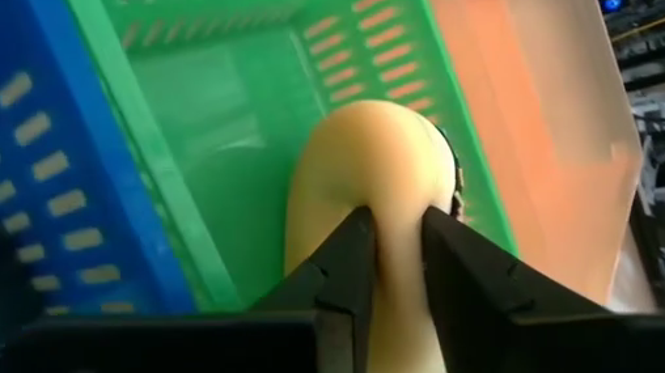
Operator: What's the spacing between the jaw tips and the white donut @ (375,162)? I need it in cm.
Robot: 1.7 centimeters.
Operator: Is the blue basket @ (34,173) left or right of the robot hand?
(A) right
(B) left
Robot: B
